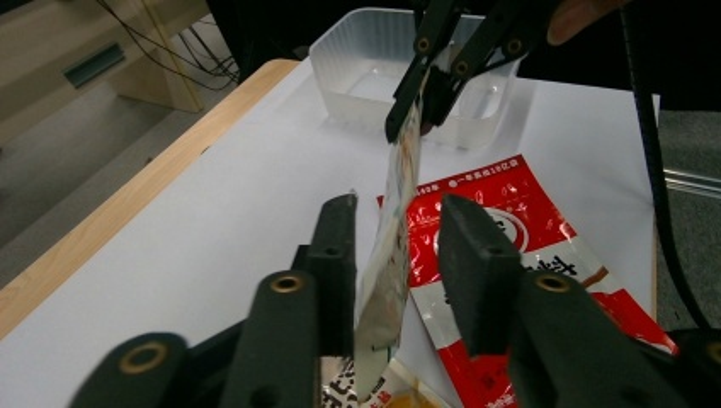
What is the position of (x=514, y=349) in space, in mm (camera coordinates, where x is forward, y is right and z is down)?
(71, 30, 28)

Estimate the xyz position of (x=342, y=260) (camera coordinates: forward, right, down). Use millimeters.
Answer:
(75, -4, 12)

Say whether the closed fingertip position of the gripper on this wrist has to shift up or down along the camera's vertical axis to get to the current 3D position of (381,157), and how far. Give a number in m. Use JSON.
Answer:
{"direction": "up", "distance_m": 0.062}

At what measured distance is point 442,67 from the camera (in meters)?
0.172

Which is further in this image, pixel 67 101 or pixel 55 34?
pixel 67 101

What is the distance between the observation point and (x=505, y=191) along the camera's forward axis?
36.4 centimetres

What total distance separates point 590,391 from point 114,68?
1.640 m

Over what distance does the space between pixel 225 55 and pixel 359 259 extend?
1.796 meters

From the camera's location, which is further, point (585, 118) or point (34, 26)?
point (34, 26)

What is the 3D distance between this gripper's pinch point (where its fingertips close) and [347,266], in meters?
0.040

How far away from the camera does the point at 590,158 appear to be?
386 millimetres

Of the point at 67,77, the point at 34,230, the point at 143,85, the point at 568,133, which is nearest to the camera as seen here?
the point at 568,133

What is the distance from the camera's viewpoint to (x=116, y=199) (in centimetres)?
46.8

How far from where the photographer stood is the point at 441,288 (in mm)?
311

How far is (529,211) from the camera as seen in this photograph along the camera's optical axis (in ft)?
1.141

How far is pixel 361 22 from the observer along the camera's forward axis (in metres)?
0.508

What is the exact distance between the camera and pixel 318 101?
1.709 ft

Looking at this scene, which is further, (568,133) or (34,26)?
(34,26)

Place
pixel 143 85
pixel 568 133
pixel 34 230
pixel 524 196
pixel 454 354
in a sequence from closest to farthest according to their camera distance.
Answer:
pixel 454 354
pixel 524 196
pixel 568 133
pixel 34 230
pixel 143 85

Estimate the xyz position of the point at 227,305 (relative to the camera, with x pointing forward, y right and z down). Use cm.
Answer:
(32.9, -12.0, 9.1)

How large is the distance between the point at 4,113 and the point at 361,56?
118.4 cm

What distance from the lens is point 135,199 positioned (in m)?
0.463

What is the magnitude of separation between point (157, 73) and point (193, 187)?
1437 millimetres

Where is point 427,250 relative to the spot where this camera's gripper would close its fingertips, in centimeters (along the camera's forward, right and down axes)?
(22.4, 5.1, 3.5)

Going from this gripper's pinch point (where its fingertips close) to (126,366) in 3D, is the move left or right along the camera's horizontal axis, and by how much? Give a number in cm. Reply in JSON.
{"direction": "left", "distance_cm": 4.4}

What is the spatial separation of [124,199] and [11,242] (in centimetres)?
122.6

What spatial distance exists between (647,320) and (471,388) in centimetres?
13.6
